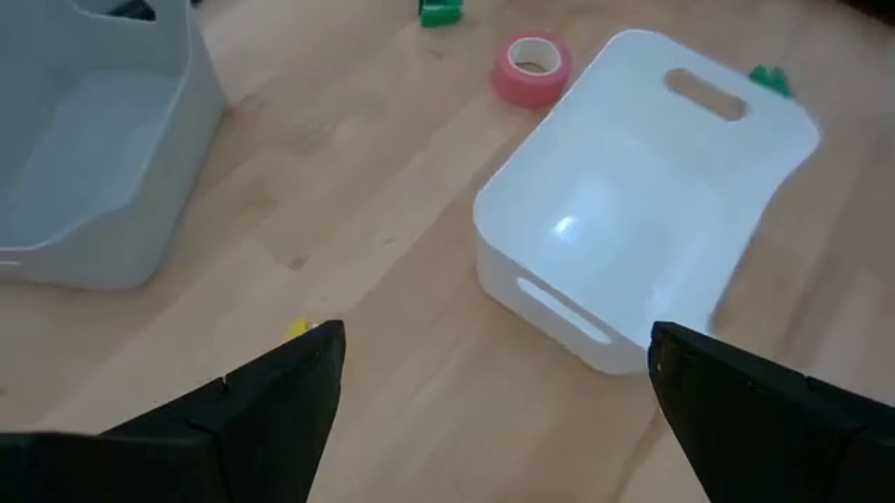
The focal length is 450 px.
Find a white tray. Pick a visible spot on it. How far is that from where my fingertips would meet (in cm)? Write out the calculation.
Where the fingertips would meet: pixel (493, 335), depth ≈ 11.0 cm
White tray: pixel (727, 182), depth ≈ 32.9 cm
Forward = object depth - fingertip depth = 32.9 - 11.0 = 21.9 cm
Right of the fingertips ≈ 19.3 cm
Down from the fingertips ≈ -7.3 cm
Distance = sqrt(forward^2 + right^2 + down^2) = sqrt(21.9^2 + 19.3^2 + (-7.3)^2) = 30.1 cm
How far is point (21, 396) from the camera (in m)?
0.260
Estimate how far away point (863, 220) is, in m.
0.340
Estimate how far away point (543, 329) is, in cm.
28.3
